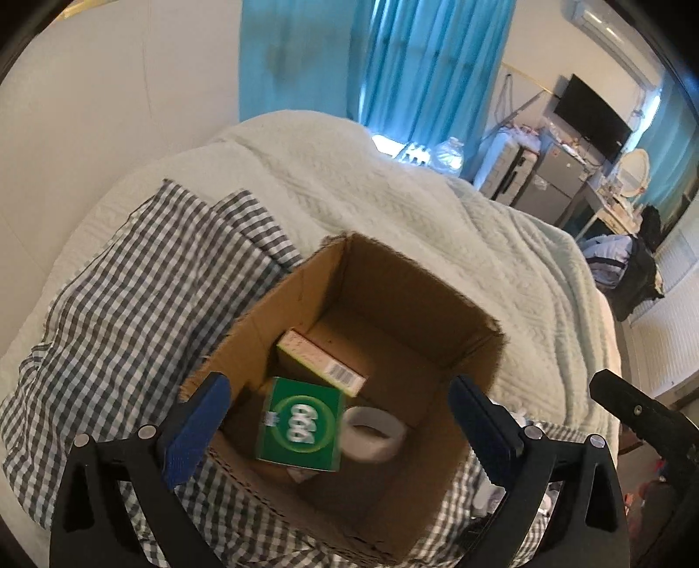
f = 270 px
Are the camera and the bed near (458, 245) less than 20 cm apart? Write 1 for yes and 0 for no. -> 0
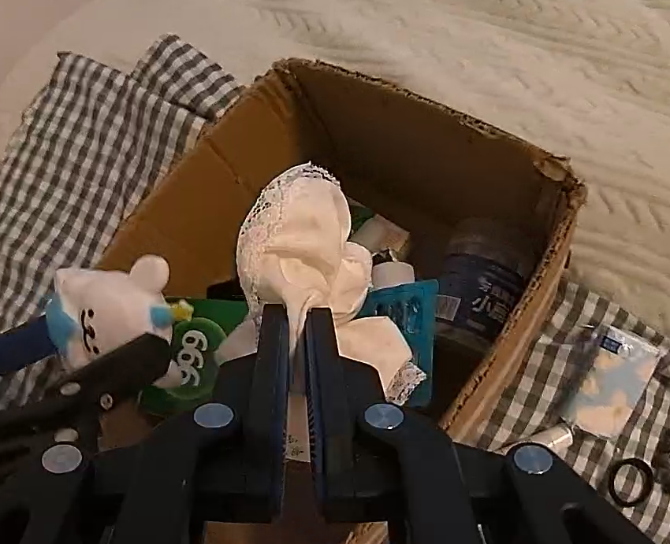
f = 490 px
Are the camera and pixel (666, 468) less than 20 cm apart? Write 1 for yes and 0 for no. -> 0
